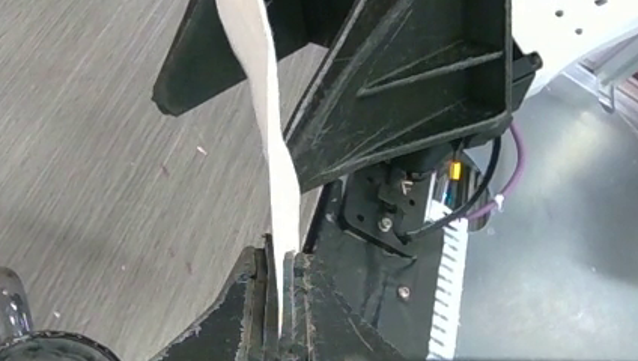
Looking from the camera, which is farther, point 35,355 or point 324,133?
point 35,355

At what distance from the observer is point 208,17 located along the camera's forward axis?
0.26 metres

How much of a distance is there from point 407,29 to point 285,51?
0.333 ft

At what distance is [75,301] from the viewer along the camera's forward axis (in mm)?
377

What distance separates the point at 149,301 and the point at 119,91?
0.16m

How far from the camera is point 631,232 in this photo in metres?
0.68

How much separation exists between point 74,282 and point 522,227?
0.40 m

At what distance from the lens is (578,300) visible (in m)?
0.59

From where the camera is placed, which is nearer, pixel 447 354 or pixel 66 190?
pixel 66 190

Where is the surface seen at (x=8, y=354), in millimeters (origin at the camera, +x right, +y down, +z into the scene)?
(-128, 71, 261)

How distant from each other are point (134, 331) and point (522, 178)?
40.8cm

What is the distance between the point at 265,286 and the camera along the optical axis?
0.12 m

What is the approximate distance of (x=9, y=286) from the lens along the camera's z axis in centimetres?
28.7

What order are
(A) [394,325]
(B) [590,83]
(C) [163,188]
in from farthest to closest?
1. (B) [590,83]
2. (A) [394,325]
3. (C) [163,188]

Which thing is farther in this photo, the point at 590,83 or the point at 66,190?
the point at 590,83

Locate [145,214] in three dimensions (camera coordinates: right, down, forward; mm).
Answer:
(-115, 22, 426)

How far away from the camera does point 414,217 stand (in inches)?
20.89

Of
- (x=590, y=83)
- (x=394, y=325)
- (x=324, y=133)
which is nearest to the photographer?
(x=324, y=133)

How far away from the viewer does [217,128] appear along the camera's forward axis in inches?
19.38

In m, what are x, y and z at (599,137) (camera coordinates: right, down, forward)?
(0.316, -0.048, 0.743)

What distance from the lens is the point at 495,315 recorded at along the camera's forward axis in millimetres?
531

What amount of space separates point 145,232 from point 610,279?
44.3cm

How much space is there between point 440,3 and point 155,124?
30.8cm
